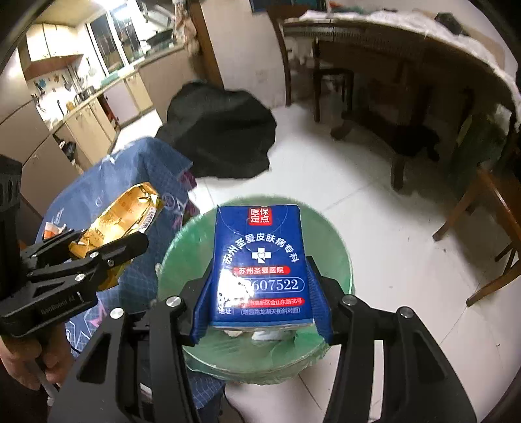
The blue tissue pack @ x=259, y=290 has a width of 0.05 meters.
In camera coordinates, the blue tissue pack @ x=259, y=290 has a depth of 0.09 meters.
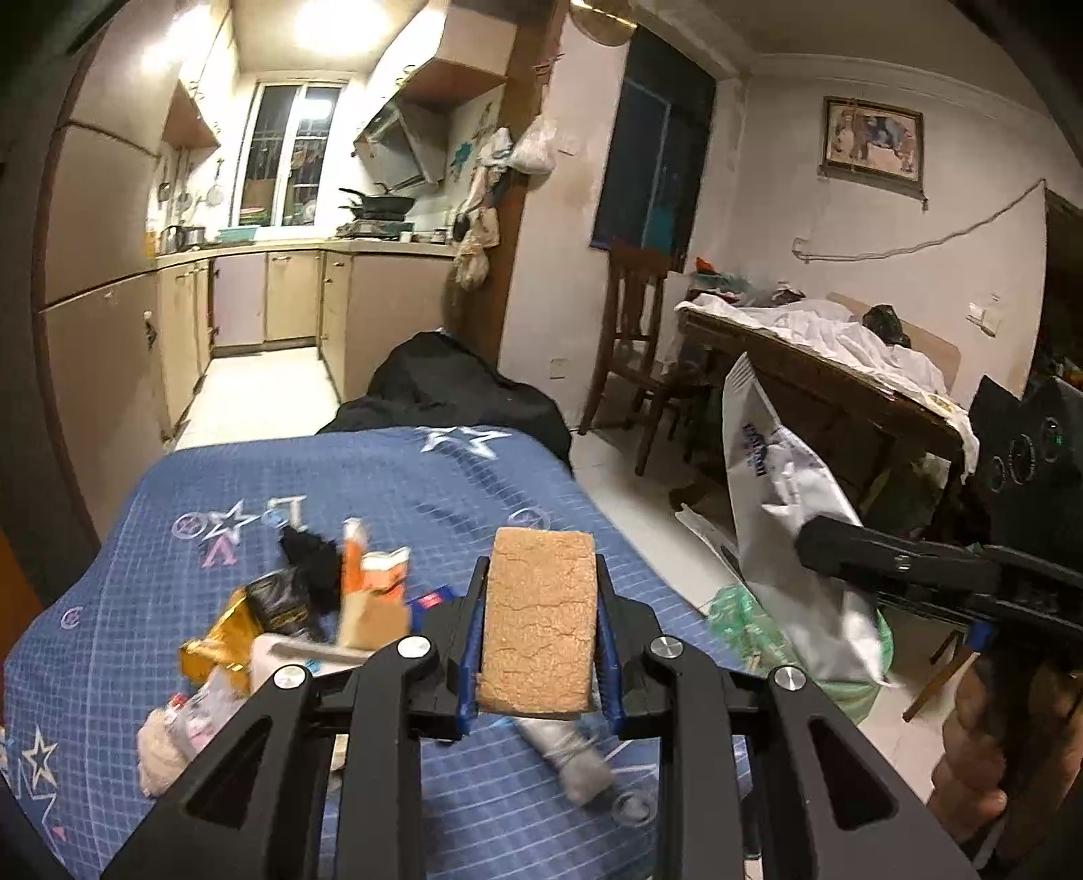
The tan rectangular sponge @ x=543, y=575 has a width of 0.03 meters.
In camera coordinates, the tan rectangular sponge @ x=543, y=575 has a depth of 0.11 meters.
